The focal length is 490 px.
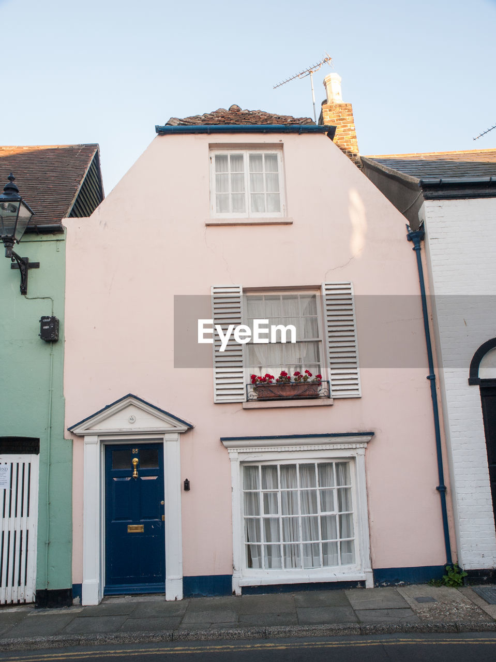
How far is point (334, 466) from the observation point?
786 cm

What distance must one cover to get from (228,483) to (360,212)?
5135 mm

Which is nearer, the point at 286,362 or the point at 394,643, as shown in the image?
the point at 394,643

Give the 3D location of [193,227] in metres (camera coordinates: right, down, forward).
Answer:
(-0.94, -1.79, 8.45)

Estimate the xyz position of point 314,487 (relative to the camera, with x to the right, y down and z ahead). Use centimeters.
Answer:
(107, 251, 785)

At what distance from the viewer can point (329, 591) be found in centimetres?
731

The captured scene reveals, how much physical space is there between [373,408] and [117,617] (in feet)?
15.8

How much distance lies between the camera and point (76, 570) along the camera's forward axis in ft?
24.1

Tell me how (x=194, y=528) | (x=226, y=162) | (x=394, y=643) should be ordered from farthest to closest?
1. (x=226, y=162)
2. (x=194, y=528)
3. (x=394, y=643)

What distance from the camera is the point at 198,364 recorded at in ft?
26.3

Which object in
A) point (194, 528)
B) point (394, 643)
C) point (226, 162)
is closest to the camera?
point (394, 643)

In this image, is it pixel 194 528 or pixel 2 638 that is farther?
pixel 194 528

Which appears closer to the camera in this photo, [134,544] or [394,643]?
[394,643]

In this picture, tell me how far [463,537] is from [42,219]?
853cm

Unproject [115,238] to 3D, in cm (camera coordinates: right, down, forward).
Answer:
(-228, -159, 838)

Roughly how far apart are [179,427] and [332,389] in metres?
2.53

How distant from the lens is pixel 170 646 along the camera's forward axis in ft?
19.4

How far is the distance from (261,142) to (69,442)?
6.14m

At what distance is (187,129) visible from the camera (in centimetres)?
874

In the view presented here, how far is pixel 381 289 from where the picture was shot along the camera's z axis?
8.36 metres

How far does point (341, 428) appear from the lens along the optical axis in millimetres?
7858

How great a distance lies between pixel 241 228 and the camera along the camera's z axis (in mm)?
8470

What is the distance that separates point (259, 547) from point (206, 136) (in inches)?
279
